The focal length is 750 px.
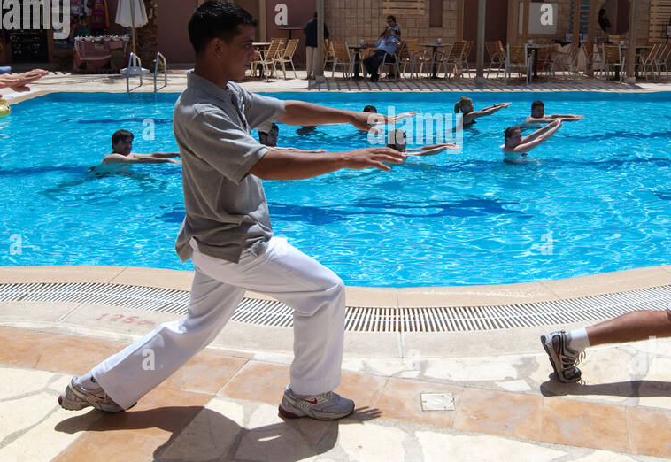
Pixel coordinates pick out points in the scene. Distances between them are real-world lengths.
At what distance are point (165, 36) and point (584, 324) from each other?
18436 mm

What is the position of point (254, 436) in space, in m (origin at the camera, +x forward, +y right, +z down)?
(2.75, -0.28, 0.72)

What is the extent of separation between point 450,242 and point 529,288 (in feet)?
8.62

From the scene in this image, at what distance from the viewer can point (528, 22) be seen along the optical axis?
827 inches

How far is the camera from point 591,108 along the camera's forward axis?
13910mm

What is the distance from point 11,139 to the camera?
11334 millimetres

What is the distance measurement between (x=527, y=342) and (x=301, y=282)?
4.72ft

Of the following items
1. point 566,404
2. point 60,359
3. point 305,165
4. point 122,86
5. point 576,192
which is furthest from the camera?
point 122,86

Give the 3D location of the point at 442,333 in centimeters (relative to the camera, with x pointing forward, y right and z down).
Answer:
(366, 52, 50)

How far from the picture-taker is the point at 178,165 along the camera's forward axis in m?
9.11

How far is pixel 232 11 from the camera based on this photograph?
2.44m

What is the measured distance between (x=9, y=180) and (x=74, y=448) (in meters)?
7.24

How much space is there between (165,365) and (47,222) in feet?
17.8

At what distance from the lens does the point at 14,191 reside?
8.77 metres

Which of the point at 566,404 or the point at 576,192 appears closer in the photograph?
the point at 566,404

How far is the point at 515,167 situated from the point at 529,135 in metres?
0.48

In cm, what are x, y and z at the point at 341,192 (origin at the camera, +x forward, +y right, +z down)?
(864, 7, -45)

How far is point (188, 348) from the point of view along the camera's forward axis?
2.79 meters

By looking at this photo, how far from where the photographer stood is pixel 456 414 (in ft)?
9.35

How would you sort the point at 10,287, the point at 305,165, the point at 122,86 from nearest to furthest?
the point at 305,165, the point at 10,287, the point at 122,86

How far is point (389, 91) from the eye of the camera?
14.6 meters

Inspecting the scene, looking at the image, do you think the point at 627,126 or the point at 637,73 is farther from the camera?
the point at 637,73

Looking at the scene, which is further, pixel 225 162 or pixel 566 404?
pixel 566 404
